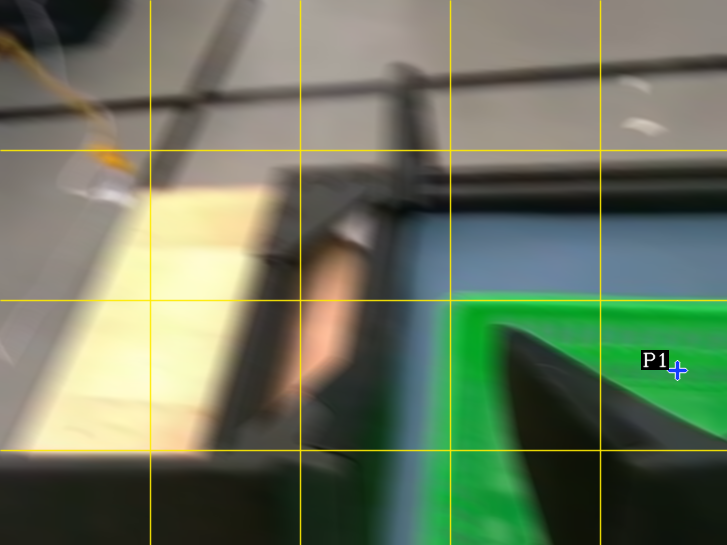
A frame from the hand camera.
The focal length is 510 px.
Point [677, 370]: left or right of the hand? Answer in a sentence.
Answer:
To reach point [677, 370], the hand has to go right.
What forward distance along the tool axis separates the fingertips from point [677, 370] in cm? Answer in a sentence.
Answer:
Projected onto the approach axis, the distance from the fingertips to point [677, 370] comes to 8.2 centimetres.
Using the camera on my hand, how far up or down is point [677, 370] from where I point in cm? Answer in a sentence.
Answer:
In gripper coordinates, the vertical delta from the gripper's pointing axis to point [677, 370] is 5.5 centimetres down.
